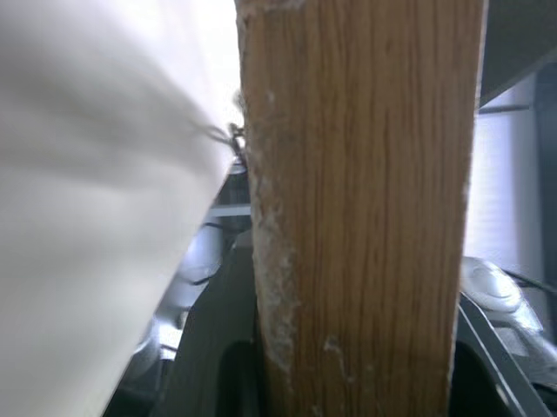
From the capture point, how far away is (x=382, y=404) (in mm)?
60

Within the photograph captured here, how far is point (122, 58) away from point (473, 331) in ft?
0.584

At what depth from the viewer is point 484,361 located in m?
0.061

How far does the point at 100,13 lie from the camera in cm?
14.9

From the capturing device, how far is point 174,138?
0.704ft

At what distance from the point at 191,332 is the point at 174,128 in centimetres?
17.8

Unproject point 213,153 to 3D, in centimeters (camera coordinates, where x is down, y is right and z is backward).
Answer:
(-4.6, -5.2, -27.7)

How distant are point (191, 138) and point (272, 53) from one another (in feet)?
0.666

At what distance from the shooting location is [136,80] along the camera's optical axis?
17.4 centimetres

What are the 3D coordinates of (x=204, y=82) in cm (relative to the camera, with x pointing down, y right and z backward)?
(-9.6, -5.6, -25.7)

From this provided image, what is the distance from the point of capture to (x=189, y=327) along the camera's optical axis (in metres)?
0.060

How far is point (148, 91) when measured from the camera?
185mm

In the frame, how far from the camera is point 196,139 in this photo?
24.6 centimetres

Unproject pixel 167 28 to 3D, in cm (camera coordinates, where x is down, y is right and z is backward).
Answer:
(-10.9, -6.6, -20.3)

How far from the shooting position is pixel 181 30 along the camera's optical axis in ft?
0.721

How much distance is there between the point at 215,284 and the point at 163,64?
175 millimetres
